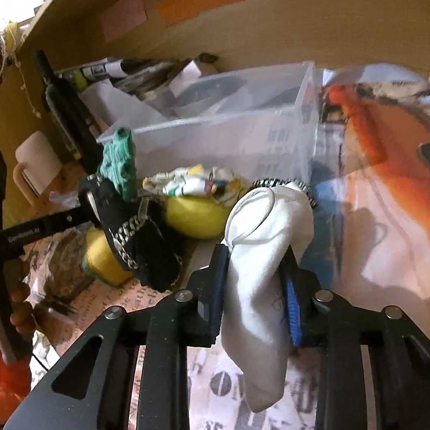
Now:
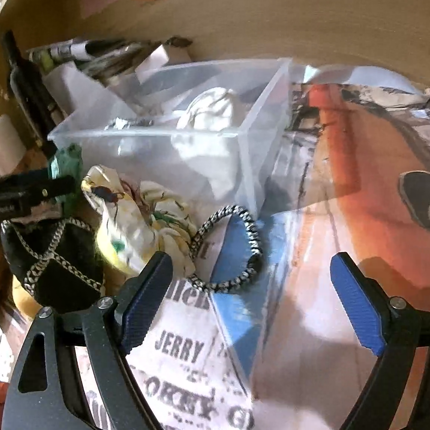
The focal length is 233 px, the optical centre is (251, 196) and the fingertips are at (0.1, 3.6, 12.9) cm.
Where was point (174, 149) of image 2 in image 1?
[229, 135]
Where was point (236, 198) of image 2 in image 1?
[290, 172]
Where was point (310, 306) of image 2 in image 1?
[369, 240]
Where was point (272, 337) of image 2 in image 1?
[344, 267]
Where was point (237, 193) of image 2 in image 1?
[291, 167]
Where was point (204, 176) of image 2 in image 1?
[261, 155]
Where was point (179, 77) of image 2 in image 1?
[212, 89]
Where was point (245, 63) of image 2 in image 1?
[271, 70]
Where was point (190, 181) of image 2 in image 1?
[246, 164]
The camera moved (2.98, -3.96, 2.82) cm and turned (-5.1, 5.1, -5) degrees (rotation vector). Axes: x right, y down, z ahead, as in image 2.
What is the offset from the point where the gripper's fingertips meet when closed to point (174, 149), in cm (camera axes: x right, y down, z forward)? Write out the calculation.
Match in image 1: (229, 135)
Lens distortion: too large to triangulate
Estimated depth: about 14.9 cm
Right of the camera: about -5.2 cm
Down from the camera: about -3.2 cm
From the fingertips = (right, down, depth) - fingertips = (-5.2, -3.2, 14.9) - (0.1, 3.6, 12.9) = (-5.3, -6.8, 2.0) cm
Between the fingers? no
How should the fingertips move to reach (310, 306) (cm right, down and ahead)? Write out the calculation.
Match in image 1: (369, 240)
Lens distortion: large, but it mostly cancels out here
Without the rotation = (369, 240) rotated by (5.1, -5.1, 5) degrees = (339, 226)
Parallax in y = 226 - 306 = -80 px
Pixels from centre = 226 - 196 = 30 px
Depth = (focal length * move down - pixels from centre * move ahead) / parallax = (233 * (-3.96) - 30 * 2.82) / (-80) = (-922.68 - 84.6) / (-80) = -1007.28 / (-80) = 12.6 cm
Right of the camera: about 3.6 cm
Down from the camera: about 6.7 cm
From the fingertips = (right, down, depth) - fingertips = (3.6, 6.7, 12.6) - (0.1, 3.6, 12.9) = (3.5, 3.1, -0.3) cm
Between the fingers? no
